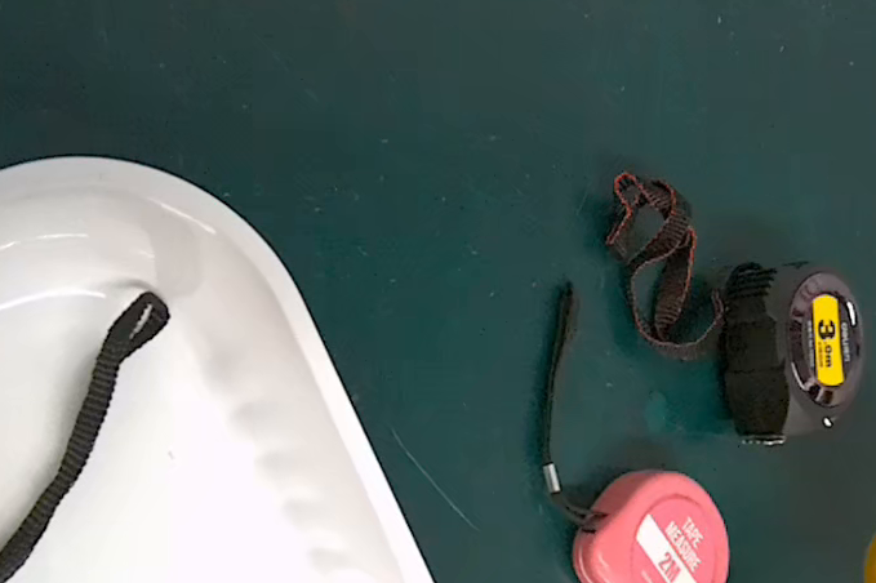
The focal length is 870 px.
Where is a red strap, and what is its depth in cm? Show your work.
Location: (670, 247)
Edge pixels: (628, 172), (694, 359)
Size in pixels = sqrt((694 - 628)^2 + (359 - 172)^2) = 198 px
Real size: about 7.2 cm
Depth = focal length * real size / size in pixels = 870 * 7.2 / 198 = 31.6 cm
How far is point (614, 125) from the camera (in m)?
0.337
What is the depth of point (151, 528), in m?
0.250
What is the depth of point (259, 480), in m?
0.264
